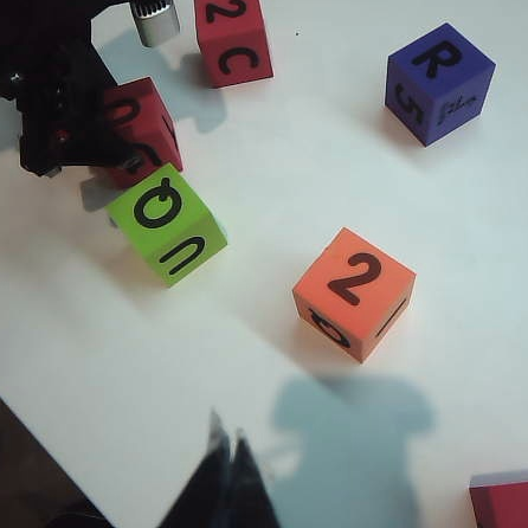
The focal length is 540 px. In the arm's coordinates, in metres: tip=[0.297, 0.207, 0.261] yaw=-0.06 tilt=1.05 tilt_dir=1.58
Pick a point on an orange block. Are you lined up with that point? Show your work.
Orange block: pixel (352, 294)
Going straight down, the gripper lands at: (317, 508)
Gap right in the picture ≈ 0.024 m
Gap up in the picture ≈ 0.106 m
Picture right, in the arm's axes = (cos(yaw), sin(yaw)) = (cos(-0.06), sin(-0.06)) = (0.998, -0.060)
Picture up, in the arm's axes = (-sin(yaw), cos(yaw)) = (0.060, 0.998)
Move = gap right · picture right + gap up · picture up = 0.024 · (0.998, -0.060) + 0.106 · (0.060, 0.998) = (0.030, 0.104) m
New position = tip + move = (0.297, 0.207) + (0.030, 0.104) = (0.327, 0.311) m
Length of the move = √(0.030² + 0.104²) = 0.108 m
Lined up (within 0.02 m)? 0.108 ≥ 0.02, so no
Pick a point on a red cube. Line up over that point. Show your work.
Red cube: pixel (231, 33)
Going straight down, the gripper lands at: (317, 508)
Gap right in the picture ≈ -0.058 m
Gap up in the picture ≈ 0.311 m
Picture right, in the arm's axes = (cos(yaw), sin(yaw)) = (cos(-0.06), sin(-0.06)) = (0.998, -0.060)
Picture up, in the arm's axes = (-sin(yaw), cos(yaw)) = (0.060, 0.998)
Move = gap right · picture right + gap up · picture up = -0.058 · (0.998, -0.060) + 0.311 · (0.060, 0.998) = (-0.039, 0.314) m
New position = tip + move = (0.297, 0.207) + (-0.039, 0.314) = (0.258, 0.521) m
Length of the move = √((-0.039)² + 0.314²) = 0.316 m
Already lined up (within 0.02 m)? 0.316 ≥ 0.02, so no
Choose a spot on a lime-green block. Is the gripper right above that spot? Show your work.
Lime-green block: pixel (162, 217)
Going straight down, the gripper lands at: (317, 508)
Gap right in the picture ≈ -0.093 m
Gap up in the picture ≈ 0.160 m
Picture right, in the arm's axes = (cos(yaw), sin(yaw)) = (cos(-0.06), sin(-0.06)) = (0.998, -0.060)
Picture up, in the arm's axes = (-sin(yaw), cos(yaw)) = (0.060, 0.998)
Move = gap right · picture right + gap up · picture up = -0.093 · (0.998, -0.060) + 0.160 · (0.060, 0.998) = (-0.083, 0.165) m
New position = tip + move = (0.297, 0.207) + (-0.083, 0.165) = (0.214, 0.372) m
Length of the move = √((-0.083)² + 0.165²) = 0.185 m
Lined up (within 0.02 m)? 0.185 ≥ 0.02, so no
